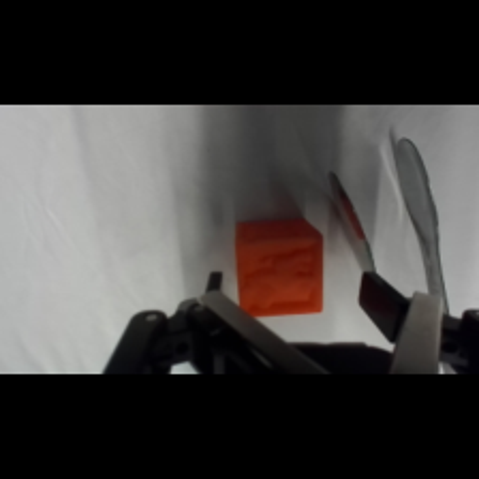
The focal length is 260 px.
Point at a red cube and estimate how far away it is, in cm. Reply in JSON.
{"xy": [279, 266], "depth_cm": 16.8}
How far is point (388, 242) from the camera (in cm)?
21.5
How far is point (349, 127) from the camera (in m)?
0.194
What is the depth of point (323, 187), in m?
0.204
